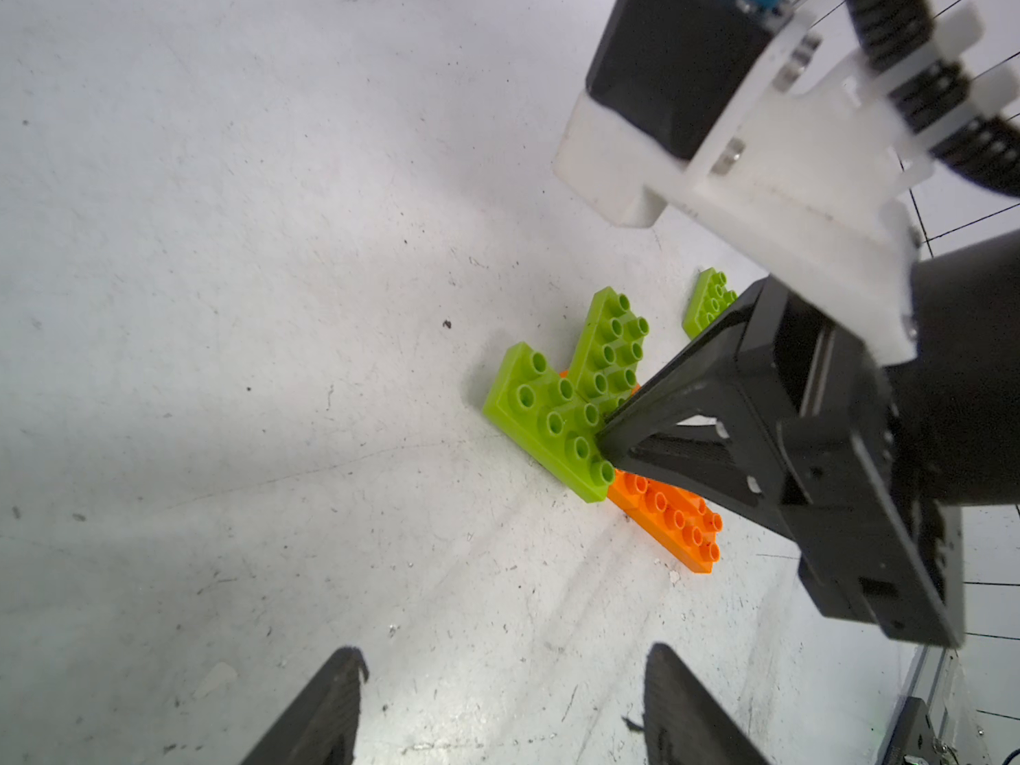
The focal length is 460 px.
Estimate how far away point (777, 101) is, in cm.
9.1
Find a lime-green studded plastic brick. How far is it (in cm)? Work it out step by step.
Pixel: (537, 409)
Edge pixels: (499, 372), (614, 473)
Size in the image = sqrt((614 - 499)^2 + (473 - 372)^2) = 153 px
Actual size ≈ 6.2 cm
Depth = focal length * actual size / size in the image = 460 * 6.2 / 153 = 18.6 cm
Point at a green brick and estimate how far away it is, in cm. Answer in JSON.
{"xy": [610, 350], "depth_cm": 20.8}
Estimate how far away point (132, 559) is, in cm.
10.8
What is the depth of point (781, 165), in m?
0.096
